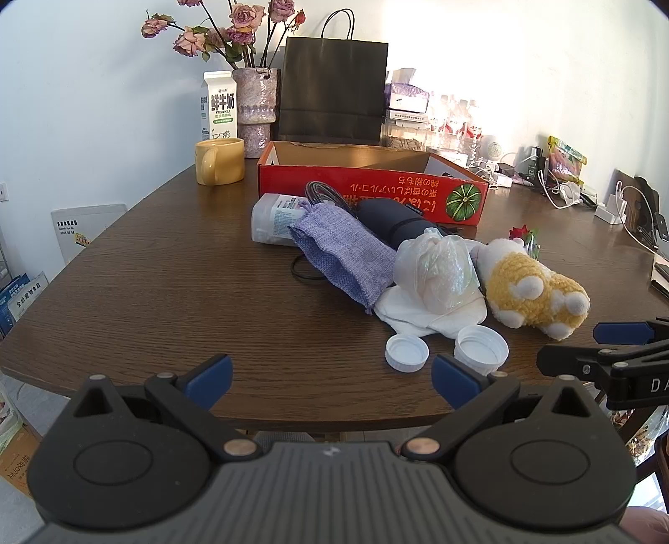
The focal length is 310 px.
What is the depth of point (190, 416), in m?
0.068
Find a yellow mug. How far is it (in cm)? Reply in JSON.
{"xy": [219, 159], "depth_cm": 49.5}
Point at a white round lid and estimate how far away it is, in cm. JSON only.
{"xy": [407, 352], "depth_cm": 20.4}
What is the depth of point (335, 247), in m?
0.235
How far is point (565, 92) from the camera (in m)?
0.700
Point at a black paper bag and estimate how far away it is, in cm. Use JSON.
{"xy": [333, 82], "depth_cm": 64.5}
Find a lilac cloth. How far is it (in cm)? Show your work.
Location: (335, 242)
Edge pixels: (302, 216), (386, 286)
Size in pixels = √((386 − 302)² + (286 − 216)²) = 109 px
Real size ≈ 8.8 cm
Distance from the camera = focal length × real size / size in pixels = 310 × 8.8 / 109 = 25.0 cm
